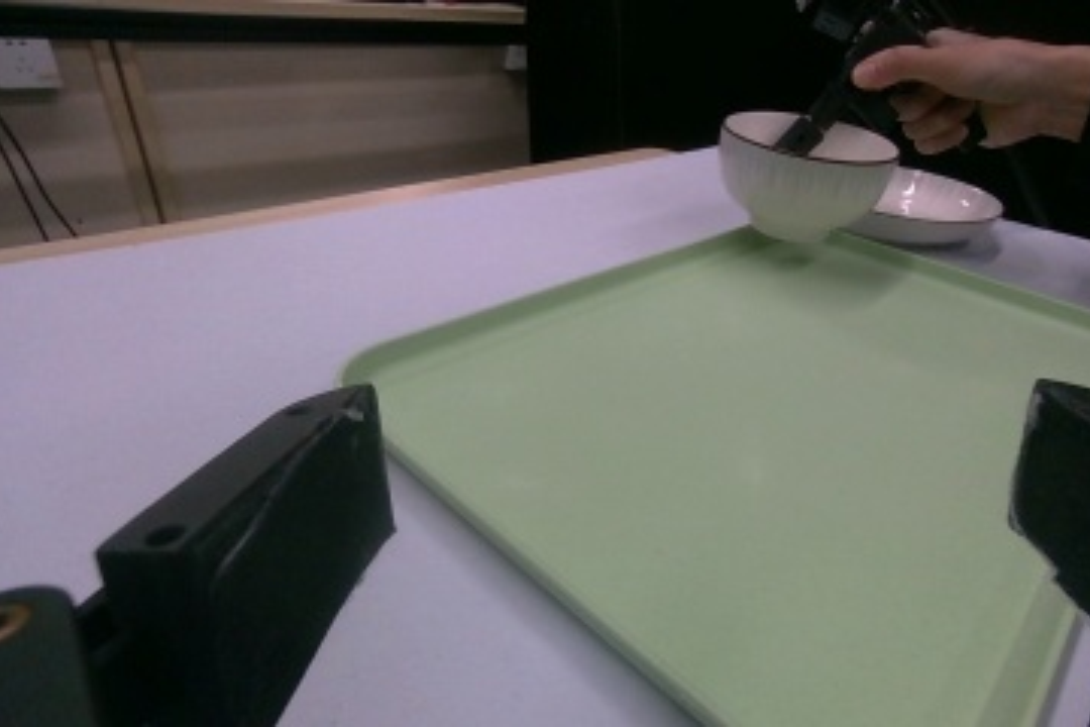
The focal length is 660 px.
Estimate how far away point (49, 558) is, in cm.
19.7
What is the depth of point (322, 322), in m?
0.337
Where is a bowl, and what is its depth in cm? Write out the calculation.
Position in the image: (803, 195)
Edge pixels: (721, 164), (879, 193)
Size in the image = √((879 − 721)² + (193 − 164)²) = 161 px
Physical size ≈ 10.0 cm
Depth = focal length × physical size / size in the image = 660 × 10.0 / 161 = 41.0 cm
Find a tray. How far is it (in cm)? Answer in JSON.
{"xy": [719, 428], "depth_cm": 28.0}
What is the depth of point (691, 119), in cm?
109.5
